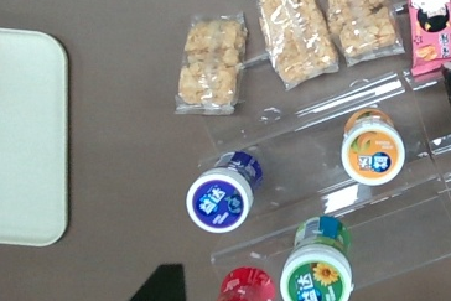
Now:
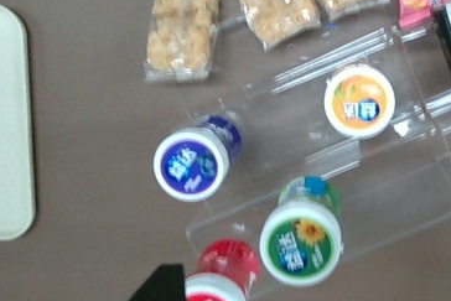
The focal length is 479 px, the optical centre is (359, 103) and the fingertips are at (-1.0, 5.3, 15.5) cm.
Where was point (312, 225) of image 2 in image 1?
[327, 268]
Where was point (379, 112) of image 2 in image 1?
[390, 164]
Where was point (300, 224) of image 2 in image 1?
[317, 268]
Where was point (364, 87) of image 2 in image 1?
[378, 142]
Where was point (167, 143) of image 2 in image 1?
[200, 182]
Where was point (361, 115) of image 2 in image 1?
[374, 167]
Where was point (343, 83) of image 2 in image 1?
[359, 138]
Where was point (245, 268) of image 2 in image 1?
[264, 295]
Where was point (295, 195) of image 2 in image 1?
[311, 236]
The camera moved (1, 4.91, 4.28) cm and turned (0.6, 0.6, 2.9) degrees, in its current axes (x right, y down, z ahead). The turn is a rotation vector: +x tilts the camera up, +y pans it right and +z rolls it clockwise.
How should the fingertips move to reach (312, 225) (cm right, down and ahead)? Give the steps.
In image 1: (327, 268)
Lens distortion: small
With the camera's turn undone = (327, 268) rotated by (-0.6, -0.6, -2.9) degrees = (330, 275)
Disparity in y = 275 - 225 = 50 px
Pixels from centre = 275 - 103 = 172 px
Depth = (focal length × move down - pixels from centre × move ahead) / disparity = (479 × 4.91 - 172 × 4.28) / 50 = (2351.89 - 736.16) / 50 = 1615.73 / 50 = 32.3 cm
Right of the camera = (x - centre x) × depth / focal length = (312 - 359) × 32.3 / 479 = -3.2 cm
Down from the camera = (y - centre y) × depth / focal length = (225 - 103) × 32.3 / 479 = 8.2 cm
From the fingertips = (right, down, depth) - fingertips = (-3.2, 8.2, 32.3) - (-1.0, 5.3, 15.5) = (-2.2, 2.9, 16.8) cm
Would the fingertips close on that exact spot? no
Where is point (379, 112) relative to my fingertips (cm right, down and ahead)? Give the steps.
In image 1: (390, 164)
Lens distortion: small
With the camera's turn undone = (390, 164) rotated by (-0.6, -0.6, -2.9) degrees = (388, 168)
Disparity in y = 168 - 112 = 56 px
Pixels from centre = 168 - 103 = 65 px
Depth = (focal length × move down - pixels from centre × move ahead) / disparity = (479 × 4.91 - 65 × 4.28) / 56 = (2351.89 - 278.2) / 56 = 2073.69 / 56 = 37.0 cm
Right of the camera = (x - centre x) × depth / focal length = (379 - 359) × 37.0 / 479 = 1.5 cm
Down from the camera = (y - centre y) × depth / focal length = (112 - 103) × 37.0 / 479 = 0.7 cm
From the fingertips = (right, down, depth) - fingertips = (1.5, 0.7, 37.0) - (-1.0, 5.3, 15.5) = (2.5, -4.6, 21.5) cm
Would the fingertips close on that exact spot? no
